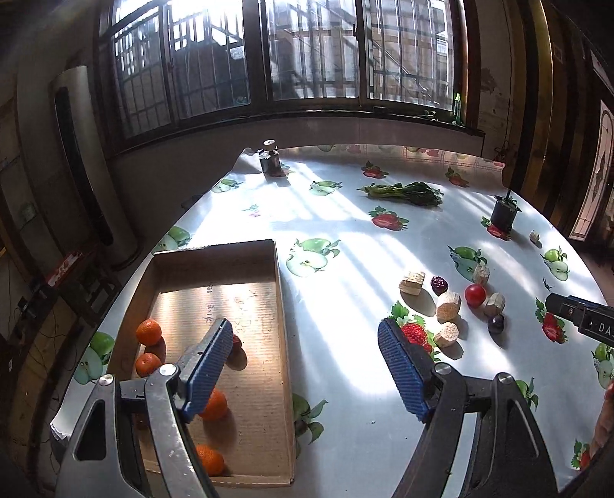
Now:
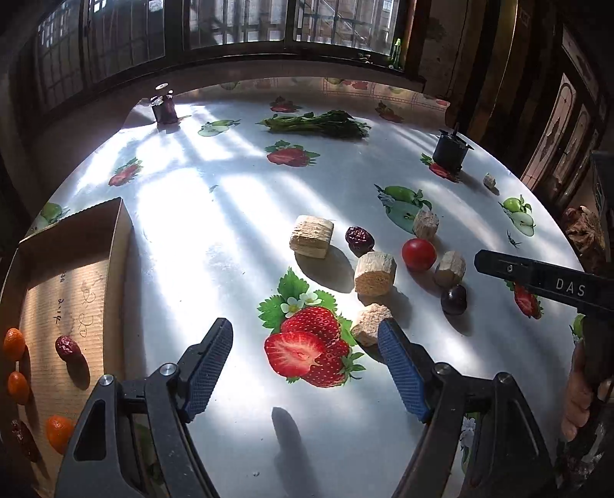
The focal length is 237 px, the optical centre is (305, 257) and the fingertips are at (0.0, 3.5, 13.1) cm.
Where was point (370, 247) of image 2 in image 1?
[446, 289]
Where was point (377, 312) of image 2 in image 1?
[449, 327]
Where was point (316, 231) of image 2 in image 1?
[416, 277]
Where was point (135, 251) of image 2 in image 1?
[283, 281]
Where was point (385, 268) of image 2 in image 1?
[455, 301]
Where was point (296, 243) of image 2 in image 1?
[403, 285]
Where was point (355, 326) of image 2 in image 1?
[436, 334]
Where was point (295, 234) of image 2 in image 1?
[404, 279]
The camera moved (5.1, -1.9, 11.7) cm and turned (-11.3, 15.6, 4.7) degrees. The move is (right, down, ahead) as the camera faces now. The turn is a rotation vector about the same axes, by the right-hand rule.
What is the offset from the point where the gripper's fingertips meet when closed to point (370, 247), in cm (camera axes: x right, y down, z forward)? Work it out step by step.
Same point in image 1: (446, 289)
Lens distortion: too large to triangulate
Depth by eye ≈ 20.1 cm
Right of the camera ≈ 5.7 cm
Down from the camera ≈ -0.9 cm
From the fingertips = (right, down, depth) - fingertips = (5.7, -0.9, 20.1) - (0.0, 3.5, 13.1) = (5.7, -4.4, 7.0) cm
Between the fingers? no
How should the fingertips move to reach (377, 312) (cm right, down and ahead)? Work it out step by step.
Same point in image 1: (449, 327)
Lens distortion: too large to triangulate
Depth by eye ≈ 15.5 cm
Right of the camera ≈ 5.0 cm
Down from the camera ≈ 3.8 cm
From the fingertips = (right, down, depth) - fingertips = (5.0, 3.8, 15.5) - (0.0, 3.5, 13.1) = (5.0, 0.3, 2.4) cm
Between the fingers? no
